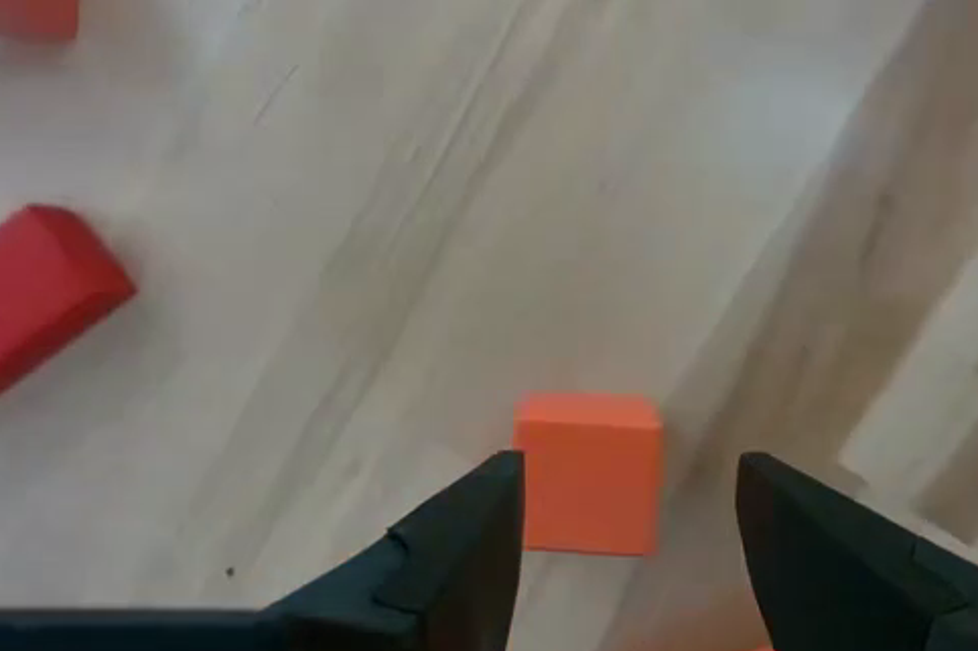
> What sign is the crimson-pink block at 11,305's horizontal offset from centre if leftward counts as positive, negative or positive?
Positive
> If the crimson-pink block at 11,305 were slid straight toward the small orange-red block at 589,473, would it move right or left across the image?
Right
